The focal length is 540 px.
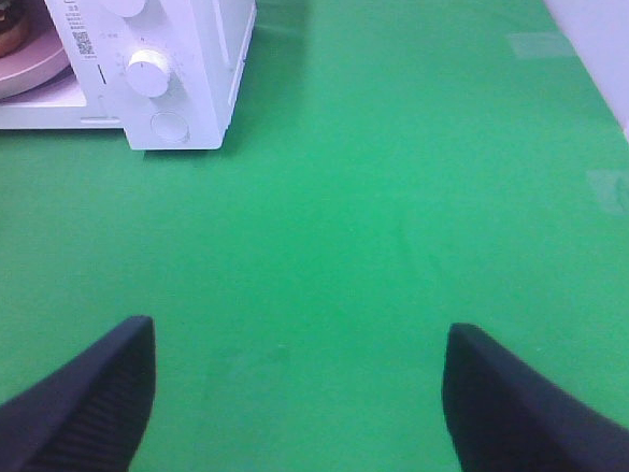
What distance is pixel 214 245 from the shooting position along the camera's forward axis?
0.461 metres

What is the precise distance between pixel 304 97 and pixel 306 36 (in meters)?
0.130

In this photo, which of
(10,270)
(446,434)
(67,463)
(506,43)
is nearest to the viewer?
(67,463)

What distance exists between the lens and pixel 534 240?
17.67 inches

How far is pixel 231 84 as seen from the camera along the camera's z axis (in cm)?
54.8

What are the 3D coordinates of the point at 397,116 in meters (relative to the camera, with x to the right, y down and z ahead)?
(0.087, -0.125, 0.562)

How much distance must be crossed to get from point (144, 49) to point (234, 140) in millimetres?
137

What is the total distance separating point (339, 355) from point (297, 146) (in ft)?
0.767

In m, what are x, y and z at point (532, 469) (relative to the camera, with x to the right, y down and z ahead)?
(0.034, 0.036, 0.086)

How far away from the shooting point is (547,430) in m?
0.082

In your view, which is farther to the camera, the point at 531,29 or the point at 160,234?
the point at 531,29

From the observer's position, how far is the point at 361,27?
2.235 ft

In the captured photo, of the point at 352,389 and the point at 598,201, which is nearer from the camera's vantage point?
the point at 352,389

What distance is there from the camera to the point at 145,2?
40.0cm

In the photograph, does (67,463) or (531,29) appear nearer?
(67,463)

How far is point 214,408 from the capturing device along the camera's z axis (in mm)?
371

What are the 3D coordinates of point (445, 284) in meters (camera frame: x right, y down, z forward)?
(0.102, 0.038, 0.425)

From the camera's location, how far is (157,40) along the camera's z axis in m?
0.434

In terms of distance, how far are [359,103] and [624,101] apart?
0.873 feet

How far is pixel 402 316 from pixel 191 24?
0.283m

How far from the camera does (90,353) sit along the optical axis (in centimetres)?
9.7

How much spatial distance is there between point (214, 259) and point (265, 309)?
0.221 ft

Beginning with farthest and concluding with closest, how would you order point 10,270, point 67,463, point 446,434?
point 10,270
point 446,434
point 67,463
